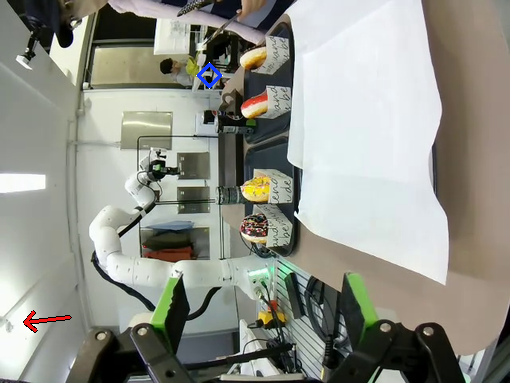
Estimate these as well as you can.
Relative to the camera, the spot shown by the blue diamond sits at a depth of 2.71 m.
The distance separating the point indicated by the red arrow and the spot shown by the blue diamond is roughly 2.92 m.
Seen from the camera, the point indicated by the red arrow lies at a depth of 1.71 m.
